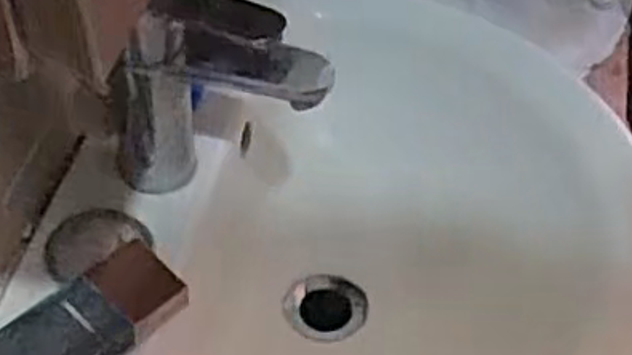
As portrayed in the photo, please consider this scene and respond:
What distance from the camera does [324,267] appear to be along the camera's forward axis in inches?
31.68

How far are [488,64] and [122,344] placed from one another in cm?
40.6

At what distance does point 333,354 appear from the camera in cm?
72.5

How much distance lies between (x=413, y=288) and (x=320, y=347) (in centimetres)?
9.5

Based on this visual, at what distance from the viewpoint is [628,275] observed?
666 millimetres

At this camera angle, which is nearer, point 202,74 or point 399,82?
point 202,74

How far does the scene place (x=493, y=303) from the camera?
29.20 inches

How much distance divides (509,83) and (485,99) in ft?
0.08

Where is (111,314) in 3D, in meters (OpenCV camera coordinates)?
(-0.119, 0.080, 0.572)

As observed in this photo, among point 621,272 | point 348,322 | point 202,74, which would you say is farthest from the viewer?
point 348,322

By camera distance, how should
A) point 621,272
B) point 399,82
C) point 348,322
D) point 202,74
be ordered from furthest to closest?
point 399,82
point 348,322
point 621,272
point 202,74

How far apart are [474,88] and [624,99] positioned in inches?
5.63

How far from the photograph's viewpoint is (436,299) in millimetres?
761

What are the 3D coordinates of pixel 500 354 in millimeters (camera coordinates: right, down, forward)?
(125, 121, 692)

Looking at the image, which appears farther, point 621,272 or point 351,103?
point 351,103

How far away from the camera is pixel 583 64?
0.87 m

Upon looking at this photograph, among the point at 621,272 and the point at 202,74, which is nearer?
the point at 202,74

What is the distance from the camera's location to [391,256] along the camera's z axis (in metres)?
0.81

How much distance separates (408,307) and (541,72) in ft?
0.74

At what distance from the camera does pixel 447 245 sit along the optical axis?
2.689 feet

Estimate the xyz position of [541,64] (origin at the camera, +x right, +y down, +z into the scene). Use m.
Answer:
(0.182, -0.092, 0.825)

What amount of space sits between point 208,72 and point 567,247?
307mm

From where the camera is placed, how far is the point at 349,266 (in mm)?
803
